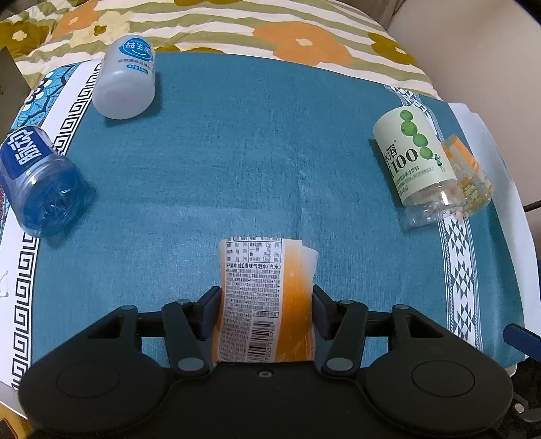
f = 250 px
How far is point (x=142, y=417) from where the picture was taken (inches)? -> 1.5 inches
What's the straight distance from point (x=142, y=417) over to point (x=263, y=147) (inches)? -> 8.5 inches
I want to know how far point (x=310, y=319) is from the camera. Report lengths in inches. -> 4.8 inches
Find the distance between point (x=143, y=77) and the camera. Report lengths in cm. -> 16.6 centimetres
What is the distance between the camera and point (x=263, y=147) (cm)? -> 21.7 centimetres
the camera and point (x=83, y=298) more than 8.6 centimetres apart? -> yep
